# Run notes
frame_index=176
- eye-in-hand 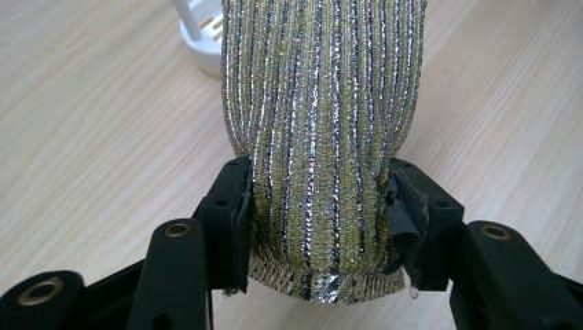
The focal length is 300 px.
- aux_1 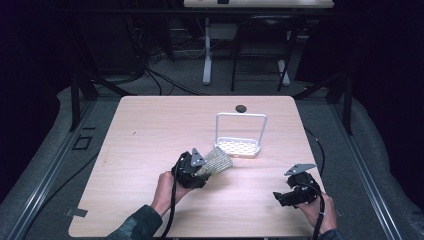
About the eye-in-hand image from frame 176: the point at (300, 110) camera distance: 0.084 m
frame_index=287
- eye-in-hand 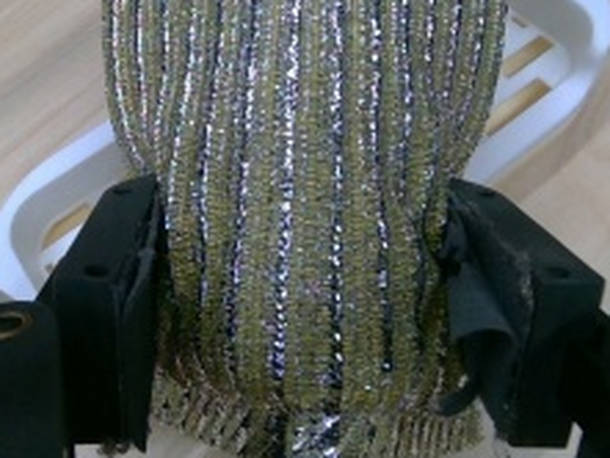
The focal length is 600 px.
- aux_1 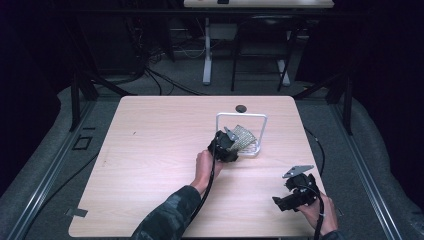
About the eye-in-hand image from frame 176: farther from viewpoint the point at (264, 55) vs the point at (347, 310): the point at (347, 310)
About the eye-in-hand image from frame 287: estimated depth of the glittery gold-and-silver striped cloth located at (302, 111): 0.083 m
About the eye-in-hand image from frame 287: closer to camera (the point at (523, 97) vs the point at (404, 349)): the point at (404, 349)
